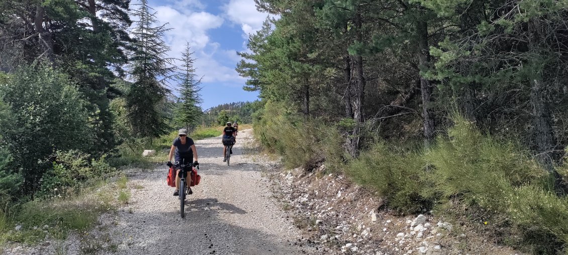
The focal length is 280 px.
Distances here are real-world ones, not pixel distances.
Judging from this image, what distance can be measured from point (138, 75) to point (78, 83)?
579cm

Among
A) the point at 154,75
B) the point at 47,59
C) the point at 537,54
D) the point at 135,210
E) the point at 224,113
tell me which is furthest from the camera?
the point at 224,113

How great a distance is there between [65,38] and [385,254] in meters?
15.6

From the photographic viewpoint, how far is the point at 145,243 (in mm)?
5039

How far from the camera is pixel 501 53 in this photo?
16.2ft

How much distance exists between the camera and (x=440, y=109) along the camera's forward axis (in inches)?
248

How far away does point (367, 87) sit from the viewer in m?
9.91

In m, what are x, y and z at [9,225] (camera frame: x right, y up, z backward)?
(-4.80, -1.71, -4.96)

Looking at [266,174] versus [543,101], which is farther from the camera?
[266,174]

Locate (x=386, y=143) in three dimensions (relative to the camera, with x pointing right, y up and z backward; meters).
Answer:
(2.61, -0.41, -7.24)

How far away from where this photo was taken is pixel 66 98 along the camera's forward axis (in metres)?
8.91

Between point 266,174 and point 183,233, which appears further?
point 266,174

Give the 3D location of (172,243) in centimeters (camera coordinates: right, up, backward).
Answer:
(-198, -206, -505)

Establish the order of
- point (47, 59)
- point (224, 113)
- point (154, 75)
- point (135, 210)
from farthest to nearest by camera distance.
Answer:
1. point (224, 113)
2. point (154, 75)
3. point (47, 59)
4. point (135, 210)

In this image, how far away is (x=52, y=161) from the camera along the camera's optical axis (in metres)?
8.23

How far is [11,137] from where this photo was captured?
747 cm

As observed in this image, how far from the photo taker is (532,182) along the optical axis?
4.07 meters

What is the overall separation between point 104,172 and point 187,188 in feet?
16.6

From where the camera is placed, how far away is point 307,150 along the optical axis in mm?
10656

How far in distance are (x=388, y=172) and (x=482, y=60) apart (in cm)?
269

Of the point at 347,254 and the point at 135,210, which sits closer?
the point at 347,254

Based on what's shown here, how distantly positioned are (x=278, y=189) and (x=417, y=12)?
630 centimetres

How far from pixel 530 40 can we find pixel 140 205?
859 cm
